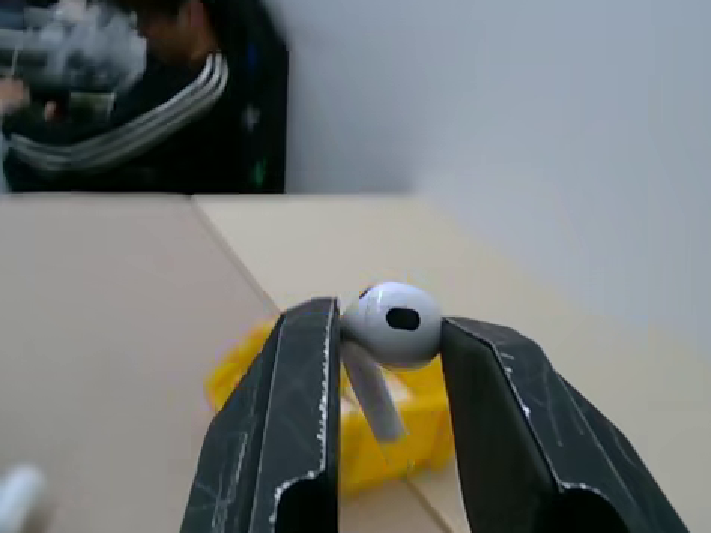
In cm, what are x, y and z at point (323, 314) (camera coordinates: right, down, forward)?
(-0.5, 0.7, 8.5)

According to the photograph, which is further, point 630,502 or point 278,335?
point 278,335

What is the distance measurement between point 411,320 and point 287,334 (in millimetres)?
28

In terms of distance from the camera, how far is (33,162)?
1.03 m

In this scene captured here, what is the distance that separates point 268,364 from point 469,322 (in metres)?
0.04

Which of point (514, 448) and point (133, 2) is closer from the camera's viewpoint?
point (514, 448)

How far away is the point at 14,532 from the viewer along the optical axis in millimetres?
304

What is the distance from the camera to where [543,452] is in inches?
2.40

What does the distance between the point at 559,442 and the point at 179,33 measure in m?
1.13

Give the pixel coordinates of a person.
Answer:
(164, 66)

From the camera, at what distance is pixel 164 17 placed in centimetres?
103.4

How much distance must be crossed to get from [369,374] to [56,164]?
3.564ft

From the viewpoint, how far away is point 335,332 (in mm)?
82

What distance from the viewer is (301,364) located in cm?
7.2

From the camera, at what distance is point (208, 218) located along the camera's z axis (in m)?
0.76

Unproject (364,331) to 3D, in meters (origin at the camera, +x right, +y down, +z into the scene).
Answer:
(0.002, 0.011, 0.099)

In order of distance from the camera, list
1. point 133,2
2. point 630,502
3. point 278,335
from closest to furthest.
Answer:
point 630,502
point 278,335
point 133,2

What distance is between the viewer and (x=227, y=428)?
0.208 ft
